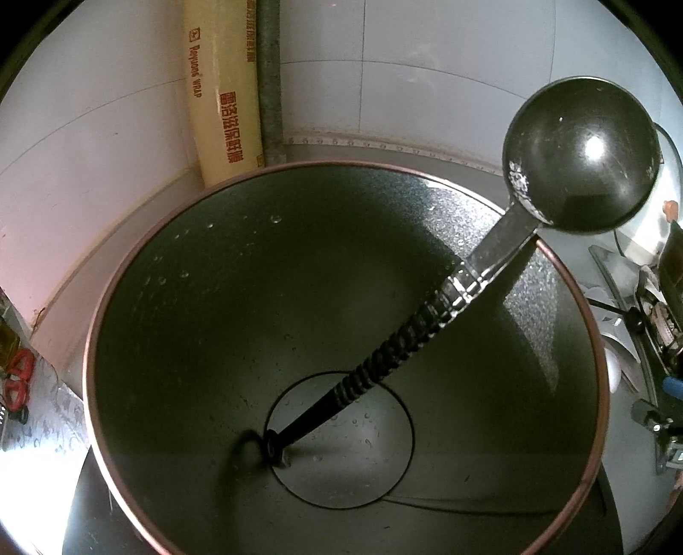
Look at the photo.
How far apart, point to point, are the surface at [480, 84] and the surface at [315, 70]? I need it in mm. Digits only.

284

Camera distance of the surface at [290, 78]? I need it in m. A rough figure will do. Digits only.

0.36

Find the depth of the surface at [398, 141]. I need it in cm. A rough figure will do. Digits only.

40

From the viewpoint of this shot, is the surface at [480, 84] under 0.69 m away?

yep

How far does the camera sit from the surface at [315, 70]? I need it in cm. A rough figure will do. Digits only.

34

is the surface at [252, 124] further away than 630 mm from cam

nope

